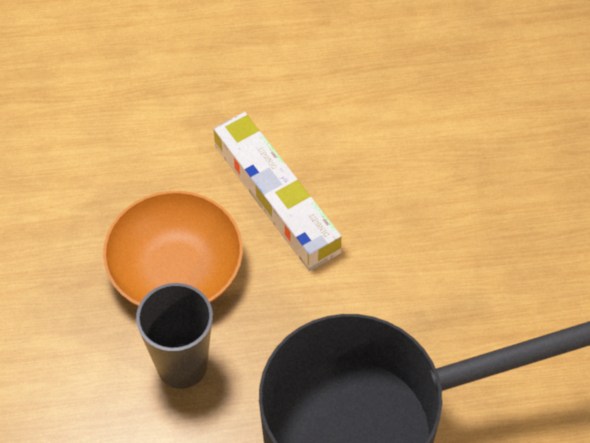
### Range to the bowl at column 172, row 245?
~1.57 metres

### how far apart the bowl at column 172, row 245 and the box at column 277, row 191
~0.12 metres

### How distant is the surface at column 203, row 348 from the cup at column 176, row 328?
~0.07 metres

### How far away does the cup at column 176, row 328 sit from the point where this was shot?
~1.48 metres

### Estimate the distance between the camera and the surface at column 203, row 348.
~1.42 metres

